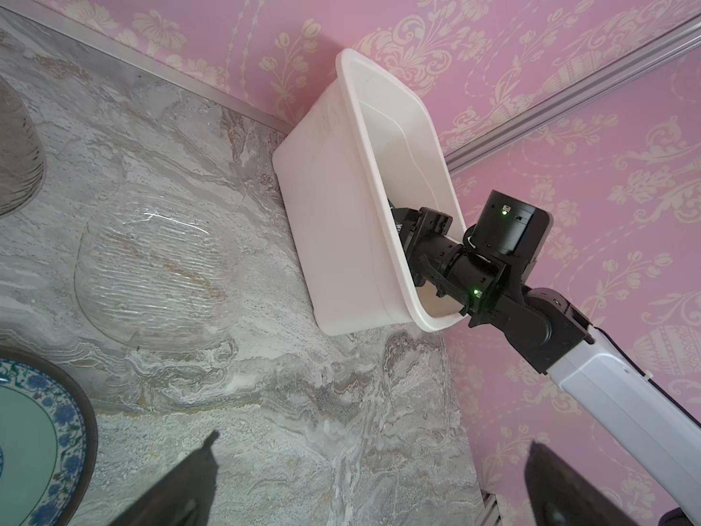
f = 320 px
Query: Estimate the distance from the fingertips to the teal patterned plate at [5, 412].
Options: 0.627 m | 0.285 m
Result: 0.285 m
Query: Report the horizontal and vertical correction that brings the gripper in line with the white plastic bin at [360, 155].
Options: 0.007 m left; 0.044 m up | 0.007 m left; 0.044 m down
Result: 0.007 m left; 0.044 m up
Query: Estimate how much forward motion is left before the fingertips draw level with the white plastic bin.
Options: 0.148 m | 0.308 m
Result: 0.308 m
